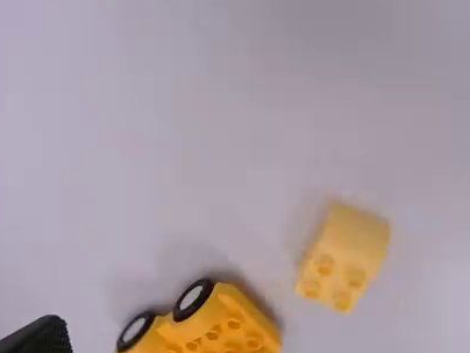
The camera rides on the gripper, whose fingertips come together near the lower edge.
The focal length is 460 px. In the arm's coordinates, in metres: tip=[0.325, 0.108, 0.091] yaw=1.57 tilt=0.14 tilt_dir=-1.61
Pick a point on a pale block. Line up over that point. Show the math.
Pale block: at (346, 259)
Going straight down, the gripper lands at: (328, 126)
Offset right in the picture: about 0.011 m
Offset up in the picture: about -0.061 m
Picture right, in the arm's axes = (cos(yaw), sin(yaw)) = (cos(1.57), sin(1.57)) = (0.001, 1.000)
Picture up, in the arm's axes = (-sin(yaw), cos(yaw)) = (-1.000, 0.001)
Move = offset right * picture right + offset up * picture up = 0.011 * (0.001, 1.000) + (-0.061) * (-1.000, 0.001) = (0.061, 0.011) m
New position = tip + move = (0.325, 0.108) + (0.061, 0.011) = (0.386, 0.119) m
Distance to move = sqrt(0.061^2 + 0.011^2) = 0.062 m
Already lined up (within 0.02 m)? 0.062 >= 0.02, so no
